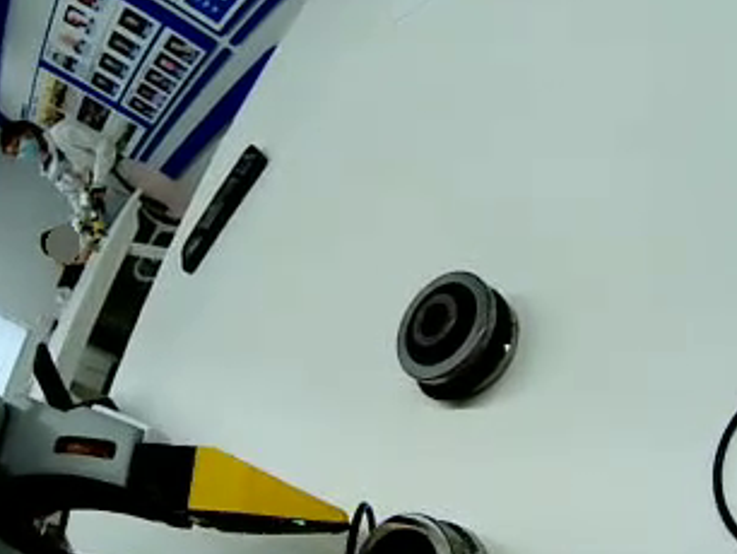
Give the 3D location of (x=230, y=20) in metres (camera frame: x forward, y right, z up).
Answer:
(2.361, -0.701, 1.360)

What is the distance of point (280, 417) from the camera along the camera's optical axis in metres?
0.254

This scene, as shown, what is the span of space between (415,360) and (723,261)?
0.347 ft

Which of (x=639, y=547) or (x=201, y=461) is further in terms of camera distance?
(x=201, y=461)

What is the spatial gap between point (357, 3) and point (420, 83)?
37.8 centimetres

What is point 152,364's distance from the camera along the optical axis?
495 millimetres

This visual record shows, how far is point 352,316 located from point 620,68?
0.174 metres

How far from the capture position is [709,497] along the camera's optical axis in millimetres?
94

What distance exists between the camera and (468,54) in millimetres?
305

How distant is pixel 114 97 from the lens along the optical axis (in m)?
2.954

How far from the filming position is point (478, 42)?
30.4cm

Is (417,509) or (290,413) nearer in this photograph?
(417,509)

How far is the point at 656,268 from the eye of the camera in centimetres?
13.8

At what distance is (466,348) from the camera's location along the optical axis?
15.7 cm

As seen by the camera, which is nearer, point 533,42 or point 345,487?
point 345,487

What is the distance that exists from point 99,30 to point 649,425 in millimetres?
3241

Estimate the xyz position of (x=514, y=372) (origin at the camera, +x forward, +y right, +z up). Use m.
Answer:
(0.161, 0.048, -0.031)
